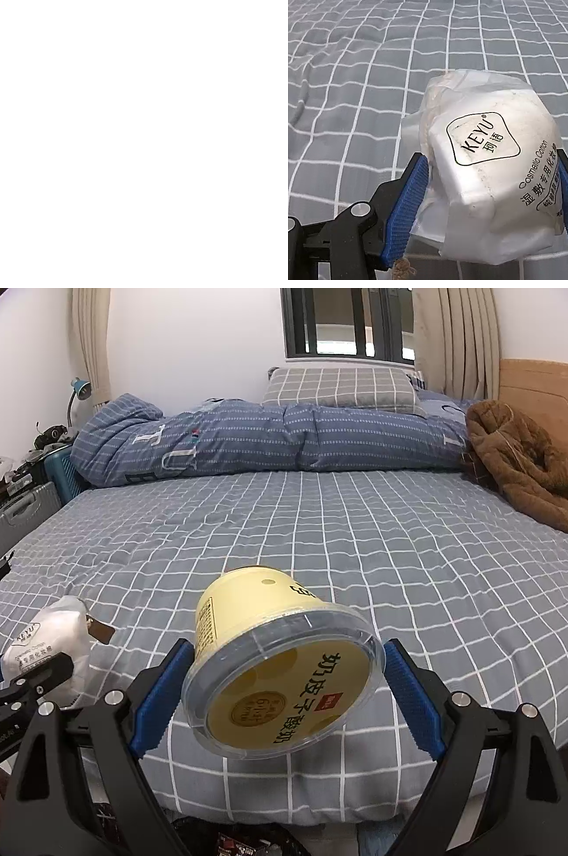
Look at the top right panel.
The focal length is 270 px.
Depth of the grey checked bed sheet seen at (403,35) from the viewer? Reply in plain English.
The depth of the grey checked bed sheet seen at (403,35) is 37.3 cm.
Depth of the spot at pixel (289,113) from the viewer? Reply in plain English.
The depth of the spot at pixel (289,113) is 27.7 cm.
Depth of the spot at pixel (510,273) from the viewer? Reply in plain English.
The depth of the spot at pixel (510,273) is 17.8 cm.
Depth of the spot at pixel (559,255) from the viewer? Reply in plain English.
The depth of the spot at pixel (559,255) is 17.4 cm.
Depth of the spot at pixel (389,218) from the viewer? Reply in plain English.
The depth of the spot at pixel (389,218) is 8.2 cm.
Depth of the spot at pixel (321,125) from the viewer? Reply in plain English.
The depth of the spot at pixel (321,125) is 26.7 cm.
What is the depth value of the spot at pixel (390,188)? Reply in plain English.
In this image, the depth of the spot at pixel (390,188) is roughly 9.6 cm.
